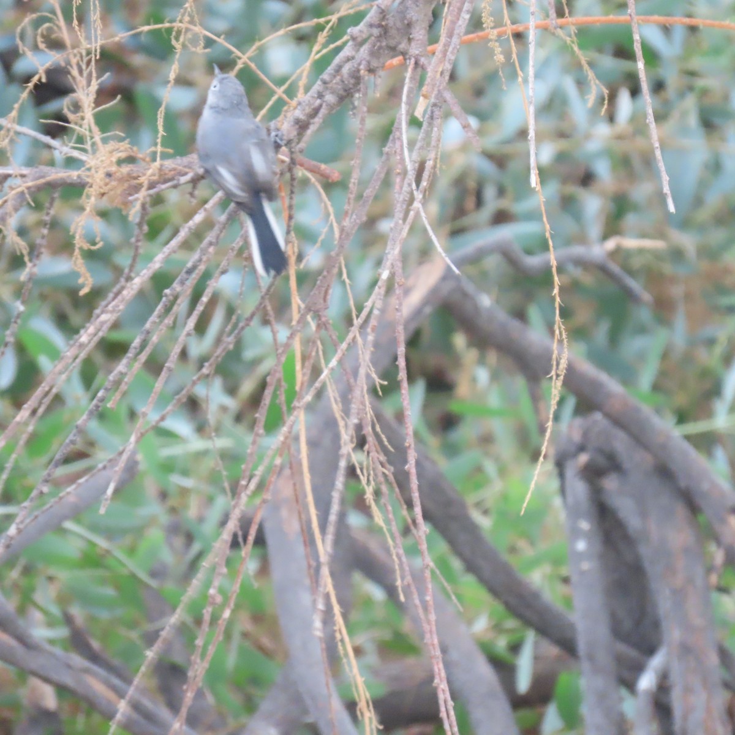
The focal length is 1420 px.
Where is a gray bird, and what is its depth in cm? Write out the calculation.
Position in the image: (242, 166)
Edges: (215, 66), (275, 273)
Size in the image = √((275 − 215)² + (273 − 66)²) = 216 px
Real size ≈ 9.3 cm
Distance = focal length × real size / size in the image = 1420 × 9.3 / 216 = 61.1 cm
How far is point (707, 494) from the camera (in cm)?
79.4
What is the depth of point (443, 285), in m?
0.89
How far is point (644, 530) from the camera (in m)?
0.81
